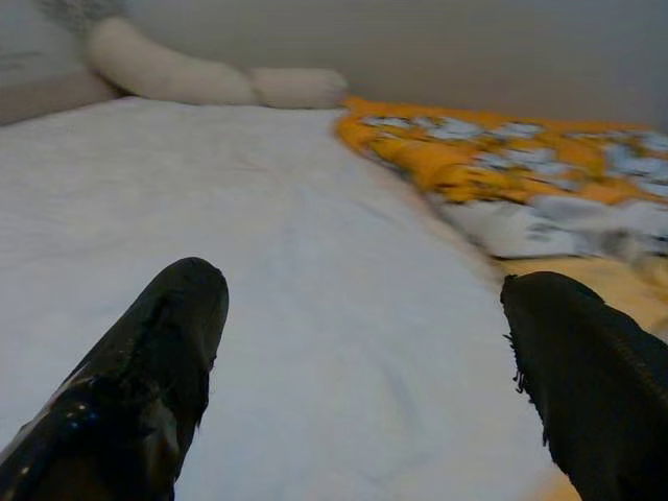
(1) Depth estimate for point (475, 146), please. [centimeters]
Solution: Roughly 88.4 centimeters.
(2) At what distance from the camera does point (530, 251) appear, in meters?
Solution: Roughly 0.432 meters.
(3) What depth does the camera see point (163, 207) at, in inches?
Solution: Maybe 23.5 inches.
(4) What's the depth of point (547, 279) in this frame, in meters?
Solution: Close to 0.092 meters.
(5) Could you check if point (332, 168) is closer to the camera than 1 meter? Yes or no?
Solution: Yes
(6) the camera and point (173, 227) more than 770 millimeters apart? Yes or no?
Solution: No
